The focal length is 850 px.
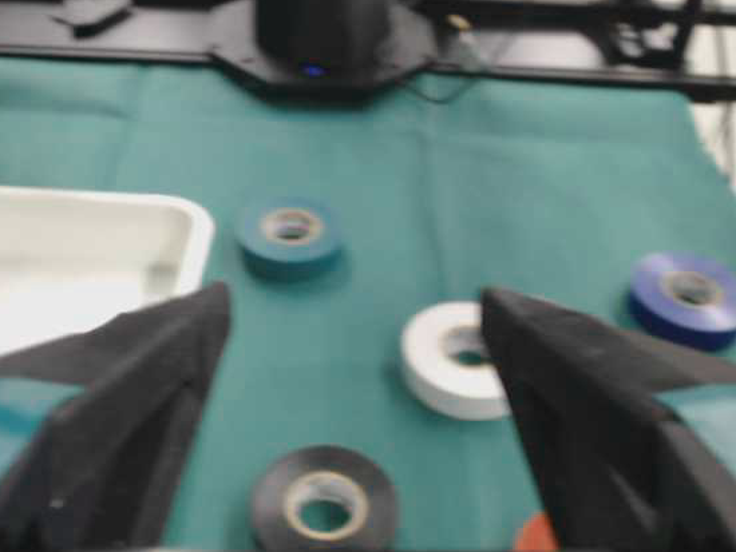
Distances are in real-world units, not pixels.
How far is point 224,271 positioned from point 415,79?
31.5cm

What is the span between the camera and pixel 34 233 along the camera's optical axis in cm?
53.6

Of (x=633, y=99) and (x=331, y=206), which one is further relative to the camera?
(x=633, y=99)

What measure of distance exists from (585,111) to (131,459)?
2.266 feet

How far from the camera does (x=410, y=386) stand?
48.5 centimetres

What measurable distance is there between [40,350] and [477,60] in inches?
28.99

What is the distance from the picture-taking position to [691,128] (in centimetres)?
75.1

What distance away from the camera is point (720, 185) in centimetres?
68.1

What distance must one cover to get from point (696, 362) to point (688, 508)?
28mm

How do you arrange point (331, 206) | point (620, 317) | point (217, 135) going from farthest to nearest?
point (217, 135) → point (331, 206) → point (620, 317)

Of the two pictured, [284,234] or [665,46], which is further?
[665,46]

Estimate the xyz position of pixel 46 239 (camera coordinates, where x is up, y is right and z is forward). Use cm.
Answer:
(2.3, -20.6, 53.8)

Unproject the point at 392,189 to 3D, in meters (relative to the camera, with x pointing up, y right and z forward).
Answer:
(0.065, 0.019, 0.641)

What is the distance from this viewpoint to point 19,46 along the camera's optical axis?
0.766 m

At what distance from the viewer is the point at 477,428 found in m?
0.468

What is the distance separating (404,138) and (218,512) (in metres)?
0.382

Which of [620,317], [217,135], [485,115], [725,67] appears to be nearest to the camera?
[620,317]

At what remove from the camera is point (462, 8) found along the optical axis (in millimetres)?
878

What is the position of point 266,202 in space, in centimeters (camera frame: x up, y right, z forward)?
(5.0, -6.9, 58.2)

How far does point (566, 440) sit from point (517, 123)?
0.630m

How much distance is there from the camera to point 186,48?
785 millimetres

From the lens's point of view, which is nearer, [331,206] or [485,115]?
[331,206]

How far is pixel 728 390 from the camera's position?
0.323ft
